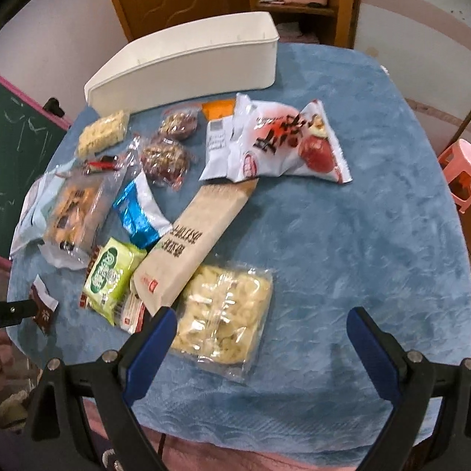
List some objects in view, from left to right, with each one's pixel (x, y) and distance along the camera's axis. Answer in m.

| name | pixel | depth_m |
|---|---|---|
| clear plastic food package | [83, 202] | 0.186 |
| clear plastic food package | [106, 131] | 0.235 |
| green snack package | [107, 282] | 0.158 |
| blue white snack package | [136, 207] | 0.188 |
| brown white snack packet | [160, 278] | 0.151 |
| clear plastic food package | [164, 161] | 0.205 |
| clear plastic food package | [179, 124] | 0.218 |
| clear plastic food package | [223, 311] | 0.146 |
| white red snack bag | [260, 138] | 0.178 |

